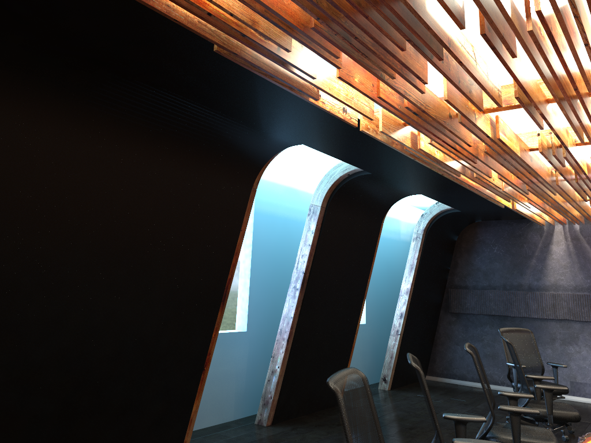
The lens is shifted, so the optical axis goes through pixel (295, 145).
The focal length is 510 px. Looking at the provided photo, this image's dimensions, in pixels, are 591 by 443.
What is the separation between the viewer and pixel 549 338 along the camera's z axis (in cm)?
890

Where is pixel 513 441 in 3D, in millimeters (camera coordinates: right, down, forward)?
(1675, 2270, 3880)

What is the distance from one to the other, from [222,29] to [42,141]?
1.83 metres

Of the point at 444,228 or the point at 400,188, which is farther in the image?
the point at 444,228

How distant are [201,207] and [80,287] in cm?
129

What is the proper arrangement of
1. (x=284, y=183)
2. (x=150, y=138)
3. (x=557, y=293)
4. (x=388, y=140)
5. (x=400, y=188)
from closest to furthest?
(x=150, y=138) < (x=388, y=140) < (x=400, y=188) < (x=284, y=183) < (x=557, y=293)

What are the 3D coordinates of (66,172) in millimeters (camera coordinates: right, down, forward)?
(-1712, 203, 3777)

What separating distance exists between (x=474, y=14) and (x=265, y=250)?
4.74m

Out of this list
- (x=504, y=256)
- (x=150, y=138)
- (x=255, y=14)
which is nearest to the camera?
(x=255, y=14)

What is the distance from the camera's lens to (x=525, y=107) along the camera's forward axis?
3.51 meters

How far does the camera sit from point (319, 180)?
341 inches

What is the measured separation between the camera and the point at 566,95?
129 inches

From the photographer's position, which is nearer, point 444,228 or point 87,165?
point 87,165

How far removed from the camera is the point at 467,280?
32.6ft

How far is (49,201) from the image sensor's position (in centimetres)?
371

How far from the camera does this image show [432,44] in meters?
2.72

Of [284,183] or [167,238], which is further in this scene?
[284,183]

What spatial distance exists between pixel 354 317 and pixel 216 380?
2226 mm

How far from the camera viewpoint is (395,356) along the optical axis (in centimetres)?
877

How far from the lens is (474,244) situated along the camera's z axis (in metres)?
10.0

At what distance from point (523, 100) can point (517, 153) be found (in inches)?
55.2

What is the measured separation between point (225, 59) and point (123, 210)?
174 cm

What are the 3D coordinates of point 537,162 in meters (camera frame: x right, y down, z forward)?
(2.57, 0.18, 5.38)
